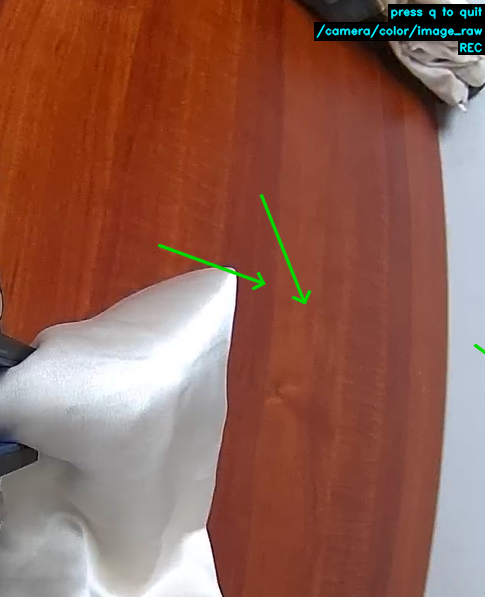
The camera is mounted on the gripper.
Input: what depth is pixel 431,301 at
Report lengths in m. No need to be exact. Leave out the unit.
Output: 0.69
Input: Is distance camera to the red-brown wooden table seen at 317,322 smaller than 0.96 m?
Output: yes
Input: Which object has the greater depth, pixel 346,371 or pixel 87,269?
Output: pixel 346,371
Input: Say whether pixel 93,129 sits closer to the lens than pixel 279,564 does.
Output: yes
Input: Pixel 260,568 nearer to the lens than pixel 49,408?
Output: no
